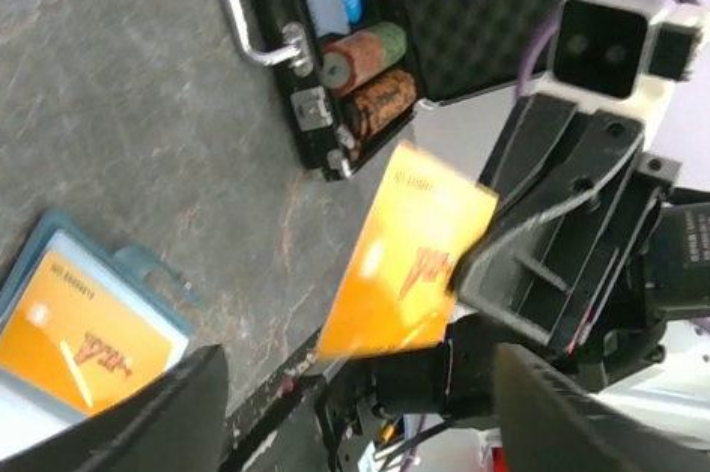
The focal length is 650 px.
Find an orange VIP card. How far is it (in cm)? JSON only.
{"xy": [80, 344], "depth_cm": 28.7}
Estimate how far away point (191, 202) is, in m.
0.383
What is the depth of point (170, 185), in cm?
36.8
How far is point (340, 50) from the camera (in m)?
0.499
